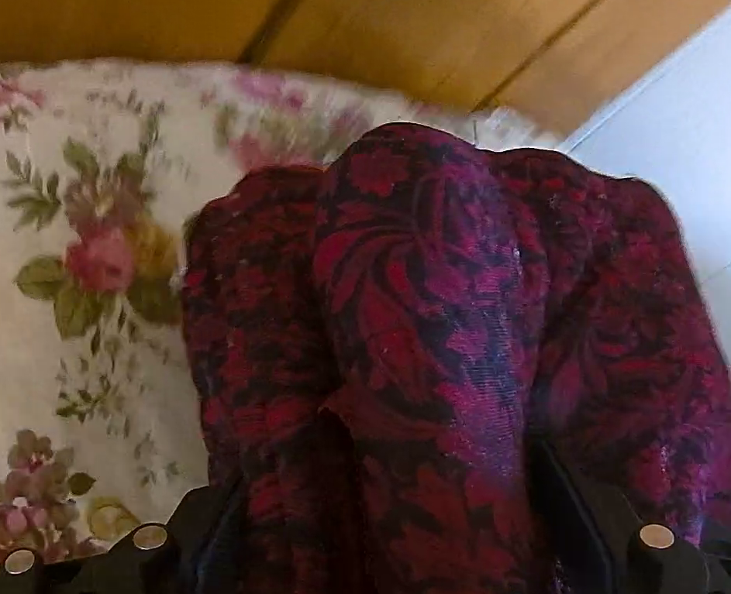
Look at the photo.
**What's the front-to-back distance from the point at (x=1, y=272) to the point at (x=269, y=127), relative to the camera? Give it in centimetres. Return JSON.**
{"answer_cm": 14.6}

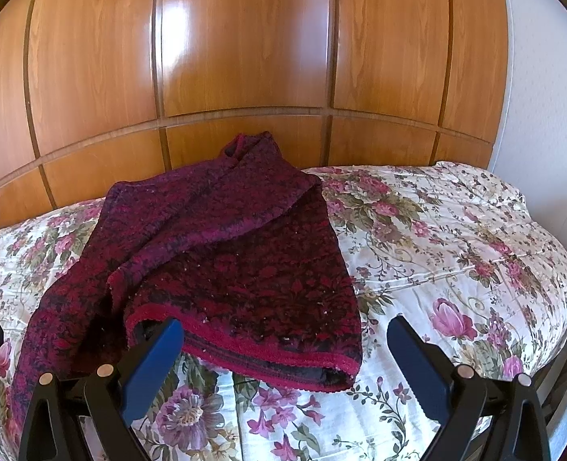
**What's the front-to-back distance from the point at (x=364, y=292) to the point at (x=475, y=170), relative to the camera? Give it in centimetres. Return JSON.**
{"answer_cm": 35.9}

